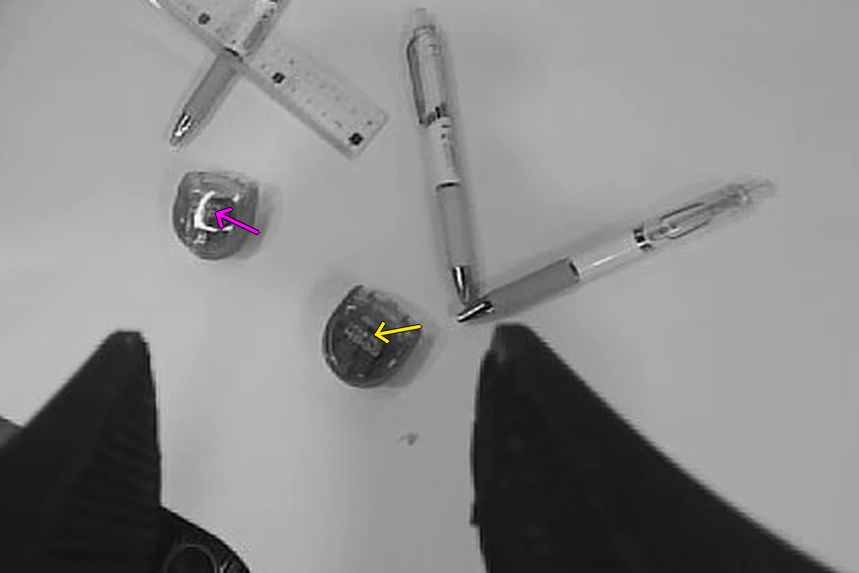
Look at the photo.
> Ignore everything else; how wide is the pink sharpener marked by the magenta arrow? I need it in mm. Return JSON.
{"value_mm": 41}
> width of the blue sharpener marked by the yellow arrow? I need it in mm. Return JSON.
{"value_mm": 41}
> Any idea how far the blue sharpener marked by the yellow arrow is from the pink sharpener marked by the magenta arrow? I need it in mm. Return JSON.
{"value_mm": 93}
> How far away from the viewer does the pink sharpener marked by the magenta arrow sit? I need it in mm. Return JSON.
{"value_mm": 460}
